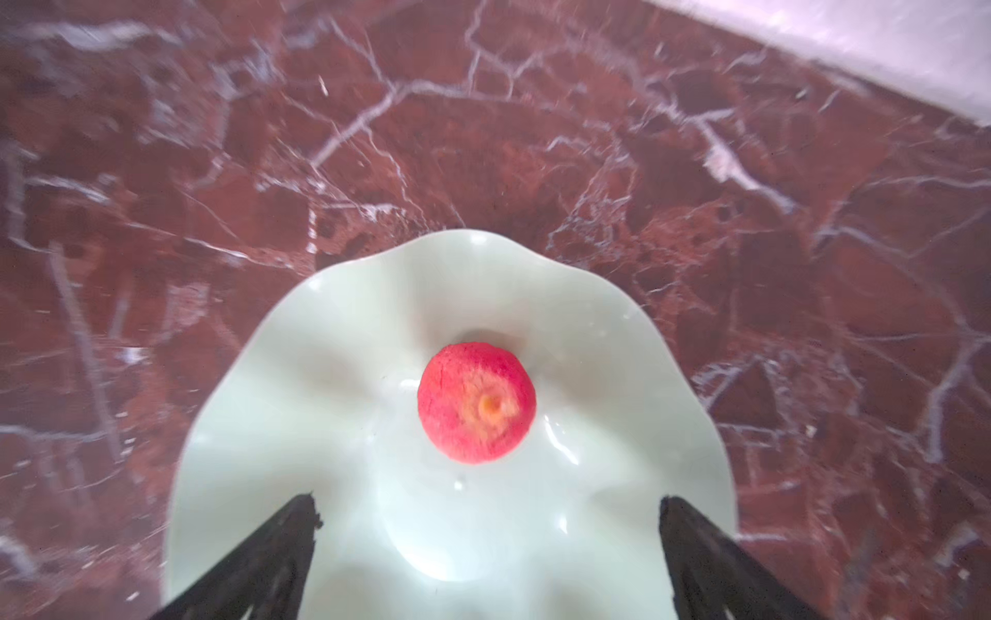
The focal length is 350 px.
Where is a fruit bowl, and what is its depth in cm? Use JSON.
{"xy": [524, 535], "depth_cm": 19.1}
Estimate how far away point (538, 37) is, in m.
0.255
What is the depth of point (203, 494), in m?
0.144
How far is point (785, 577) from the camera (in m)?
0.193
